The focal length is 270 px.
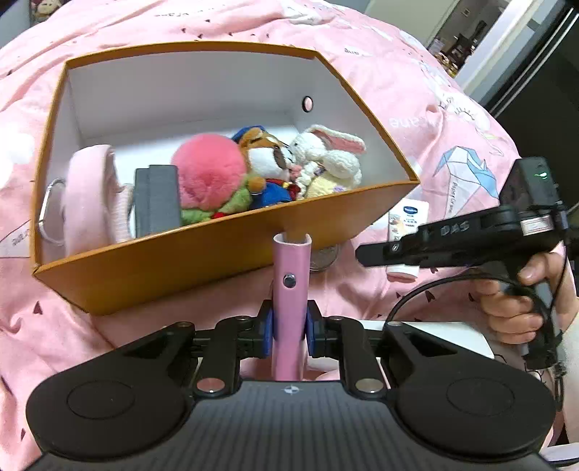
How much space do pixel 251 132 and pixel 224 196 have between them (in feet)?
0.25

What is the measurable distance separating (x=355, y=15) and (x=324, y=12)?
391mm

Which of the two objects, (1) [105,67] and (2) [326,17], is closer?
(1) [105,67]

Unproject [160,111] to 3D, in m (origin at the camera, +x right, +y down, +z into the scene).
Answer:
(-0.142, -0.144, 0.248)

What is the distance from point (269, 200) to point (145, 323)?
0.486ft

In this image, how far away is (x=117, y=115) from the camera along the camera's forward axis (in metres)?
0.22

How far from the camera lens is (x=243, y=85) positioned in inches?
10.44

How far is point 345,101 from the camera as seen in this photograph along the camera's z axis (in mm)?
245

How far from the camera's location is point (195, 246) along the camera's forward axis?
147 mm

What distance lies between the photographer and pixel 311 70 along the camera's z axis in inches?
10.65

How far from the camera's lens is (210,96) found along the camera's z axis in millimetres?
261

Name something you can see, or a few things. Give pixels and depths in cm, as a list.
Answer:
- pink pouch (90,195): 11.5 cm
- pink bedspread (415,108): 35.1 cm

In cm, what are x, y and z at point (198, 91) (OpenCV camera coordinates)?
(-9.9, -16.3, 24.7)

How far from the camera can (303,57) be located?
0.26 m

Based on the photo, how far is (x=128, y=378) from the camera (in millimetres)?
55

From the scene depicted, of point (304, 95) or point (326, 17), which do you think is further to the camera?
point (326, 17)

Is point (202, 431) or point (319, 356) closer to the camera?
point (202, 431)

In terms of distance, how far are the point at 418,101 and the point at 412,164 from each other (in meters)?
0.14
